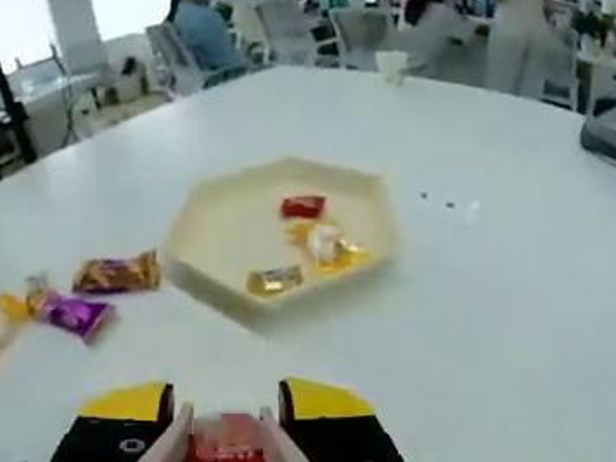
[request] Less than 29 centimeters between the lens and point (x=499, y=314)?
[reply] yep
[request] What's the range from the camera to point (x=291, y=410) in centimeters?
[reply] 8.6 centimeters
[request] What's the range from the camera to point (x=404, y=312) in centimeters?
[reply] 17.8 centimeters
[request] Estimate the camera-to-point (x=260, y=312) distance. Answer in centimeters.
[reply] 16.9 centimeters
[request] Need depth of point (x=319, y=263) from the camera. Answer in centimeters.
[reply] 19.6 centimeters
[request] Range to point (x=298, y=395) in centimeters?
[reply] 9.3 centimeters
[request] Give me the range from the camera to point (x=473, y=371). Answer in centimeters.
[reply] 15.5 centimeters
